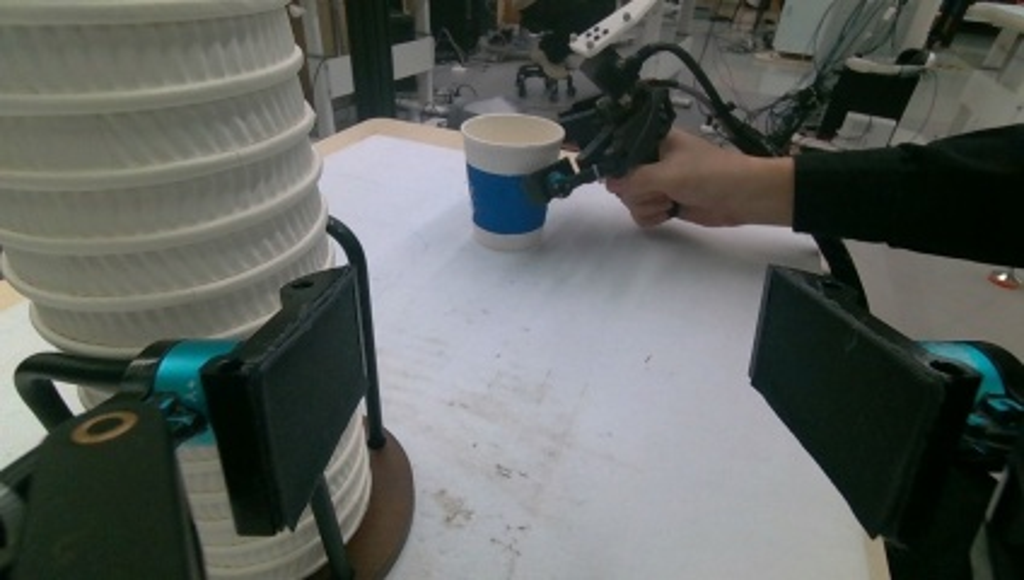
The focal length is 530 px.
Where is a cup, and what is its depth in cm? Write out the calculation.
Location: (498, 129)
Edge pixels: (513, 114), (513, 250)
Span in pixels = 250 - 114 = 136 px
Real span ≈ 11.1 cm
Distance from the camera = focal length · real span / span in pixels = 530 · 11.1 / 136 = 43.3 cm
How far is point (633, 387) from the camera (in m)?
0.31
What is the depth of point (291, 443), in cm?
7.3
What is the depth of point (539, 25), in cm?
315.9
